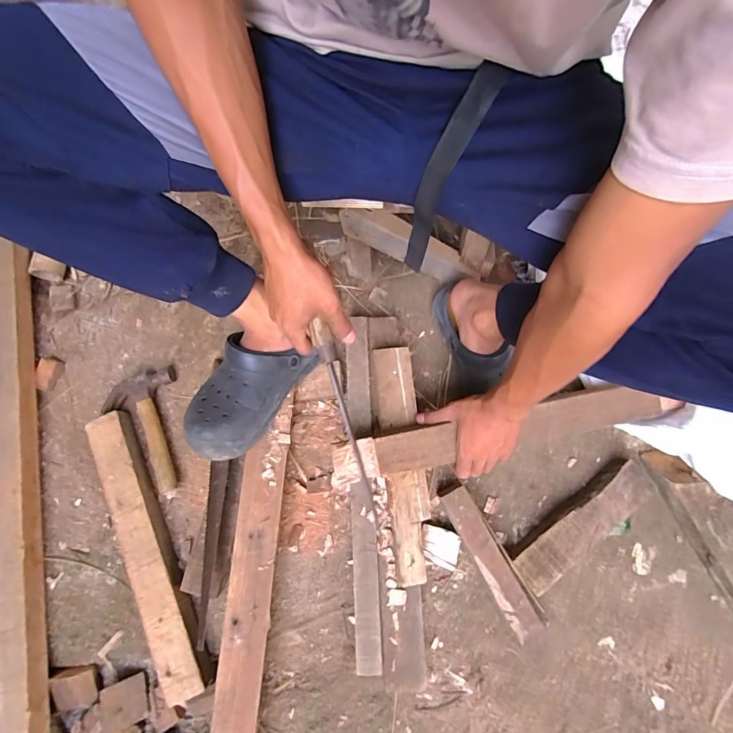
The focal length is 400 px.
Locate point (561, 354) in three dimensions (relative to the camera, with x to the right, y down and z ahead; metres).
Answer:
(0.166, -0.010, 0.338)

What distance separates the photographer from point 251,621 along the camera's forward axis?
1.844 feet

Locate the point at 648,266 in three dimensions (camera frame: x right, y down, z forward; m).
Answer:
(0.185, -0.065, 0.260)

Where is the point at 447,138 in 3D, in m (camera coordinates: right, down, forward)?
(0.071, -0.198, 0.345)

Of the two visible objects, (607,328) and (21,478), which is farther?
(21,478)

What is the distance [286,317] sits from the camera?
0.408 meters

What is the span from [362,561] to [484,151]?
0.546m

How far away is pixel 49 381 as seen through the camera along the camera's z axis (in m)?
0.724

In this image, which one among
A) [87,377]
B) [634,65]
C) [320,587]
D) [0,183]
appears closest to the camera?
[634,65]

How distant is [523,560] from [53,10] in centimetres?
80.2

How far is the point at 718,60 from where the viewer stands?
172mm

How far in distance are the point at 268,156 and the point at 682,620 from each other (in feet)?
2.779

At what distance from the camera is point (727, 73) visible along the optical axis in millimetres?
171

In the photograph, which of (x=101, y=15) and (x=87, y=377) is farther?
(x=87, y=377)

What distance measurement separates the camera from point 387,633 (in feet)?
1.892

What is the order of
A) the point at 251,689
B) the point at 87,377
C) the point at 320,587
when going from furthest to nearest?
1. the point at 87,377
2. the point at 320,587
3. the point at 251,689

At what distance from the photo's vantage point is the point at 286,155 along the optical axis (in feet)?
1.312

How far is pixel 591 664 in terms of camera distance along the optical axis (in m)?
0.597

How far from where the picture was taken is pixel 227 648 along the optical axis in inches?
21.64

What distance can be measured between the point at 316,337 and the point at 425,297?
37.8 centimetres

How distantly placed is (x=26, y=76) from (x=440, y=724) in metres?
0.882

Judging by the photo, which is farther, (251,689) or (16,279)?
(16,279)

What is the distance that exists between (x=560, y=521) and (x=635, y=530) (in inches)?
5.67
